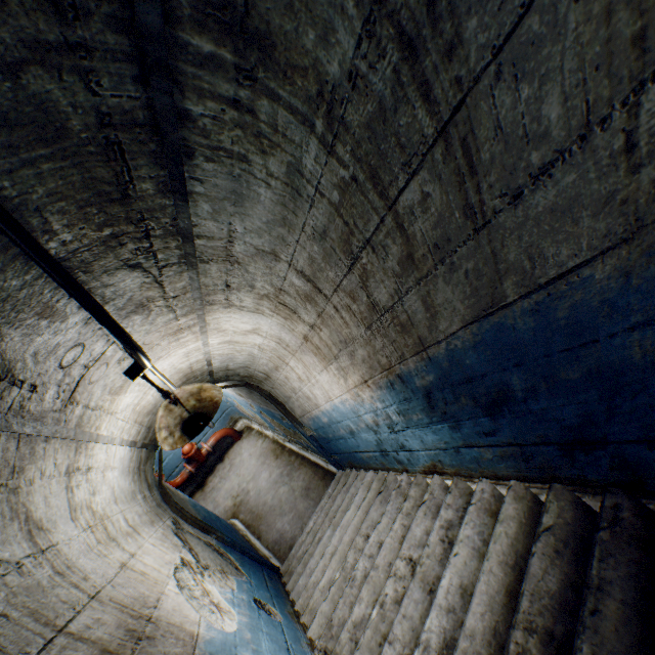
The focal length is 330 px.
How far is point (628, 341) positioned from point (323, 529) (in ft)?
14.7

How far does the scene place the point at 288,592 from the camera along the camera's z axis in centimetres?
406

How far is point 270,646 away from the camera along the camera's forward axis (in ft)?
7.47

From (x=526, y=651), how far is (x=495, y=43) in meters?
2.31

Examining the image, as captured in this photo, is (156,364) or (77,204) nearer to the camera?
(77,204)

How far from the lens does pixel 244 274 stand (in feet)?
5.56

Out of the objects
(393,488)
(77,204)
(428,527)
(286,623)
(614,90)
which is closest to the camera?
(614,90)

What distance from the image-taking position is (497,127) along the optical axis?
811 millimetres

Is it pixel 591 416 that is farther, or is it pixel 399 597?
pixel 399 597

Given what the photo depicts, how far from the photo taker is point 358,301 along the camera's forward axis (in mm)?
1691

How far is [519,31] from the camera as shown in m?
0.67

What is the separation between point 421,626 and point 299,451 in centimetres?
441

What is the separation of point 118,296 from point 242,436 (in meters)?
6.97

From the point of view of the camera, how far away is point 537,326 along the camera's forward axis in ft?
3.89

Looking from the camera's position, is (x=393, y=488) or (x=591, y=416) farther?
(x=393, y=488)

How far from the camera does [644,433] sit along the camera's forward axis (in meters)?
1.26

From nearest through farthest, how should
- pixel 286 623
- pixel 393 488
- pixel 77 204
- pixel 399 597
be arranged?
pixel 77 204
pixel 399 597
pixel 286 623
pixel 393 488

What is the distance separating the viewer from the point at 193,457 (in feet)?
22.5

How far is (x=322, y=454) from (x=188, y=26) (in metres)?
5.30

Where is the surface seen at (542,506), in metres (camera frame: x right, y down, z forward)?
(1.24, 1.03, 1.89)

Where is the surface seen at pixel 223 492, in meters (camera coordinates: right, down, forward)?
(-2.11, 3.35, 6.64)

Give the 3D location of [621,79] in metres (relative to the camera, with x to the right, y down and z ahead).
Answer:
(0.58, -0.49, 0.65)

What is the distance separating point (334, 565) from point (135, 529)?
87.0 inches
